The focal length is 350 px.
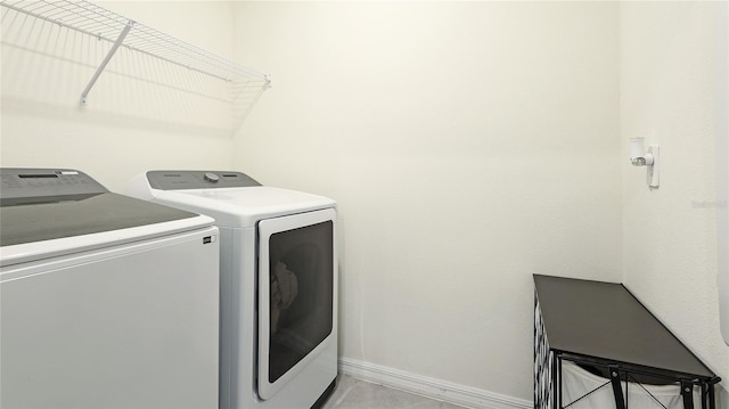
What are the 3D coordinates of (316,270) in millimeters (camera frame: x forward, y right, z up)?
(1662, -232, -316)

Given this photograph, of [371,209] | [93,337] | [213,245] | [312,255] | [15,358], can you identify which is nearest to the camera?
[15,358]

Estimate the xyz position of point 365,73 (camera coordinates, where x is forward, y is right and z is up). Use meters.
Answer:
(1.95, 0.00, 0.73)

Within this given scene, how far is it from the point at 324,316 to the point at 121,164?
124 centimetres

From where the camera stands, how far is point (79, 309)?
742 millimetres

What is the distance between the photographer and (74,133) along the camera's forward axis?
1502 mm

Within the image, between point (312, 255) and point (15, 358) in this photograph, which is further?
point (312, 255)

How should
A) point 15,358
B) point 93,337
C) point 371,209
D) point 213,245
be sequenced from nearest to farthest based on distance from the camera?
1. point 15,358
2. point 93,337
3. point 213,245
4. point 371,209

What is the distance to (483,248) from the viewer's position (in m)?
1.72

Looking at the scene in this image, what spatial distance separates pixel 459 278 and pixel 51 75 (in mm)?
2025

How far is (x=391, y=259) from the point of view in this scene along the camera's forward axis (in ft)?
6.33

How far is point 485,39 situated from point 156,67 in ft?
5.62

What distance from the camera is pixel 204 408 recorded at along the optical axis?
107 cm

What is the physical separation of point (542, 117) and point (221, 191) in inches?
60.2

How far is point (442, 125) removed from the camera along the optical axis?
1.79 metres

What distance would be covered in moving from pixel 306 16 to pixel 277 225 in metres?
1.43

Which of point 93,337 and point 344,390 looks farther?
point 344,390

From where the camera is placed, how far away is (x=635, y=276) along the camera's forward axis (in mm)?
1331

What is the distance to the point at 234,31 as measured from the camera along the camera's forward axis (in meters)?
2.32

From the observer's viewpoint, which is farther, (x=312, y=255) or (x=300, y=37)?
(x=300, y=37)

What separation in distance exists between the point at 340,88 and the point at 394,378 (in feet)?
5.49

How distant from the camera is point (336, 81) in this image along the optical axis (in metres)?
2.02

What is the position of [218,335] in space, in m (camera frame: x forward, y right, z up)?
(1.11, -0.47, -0.42)
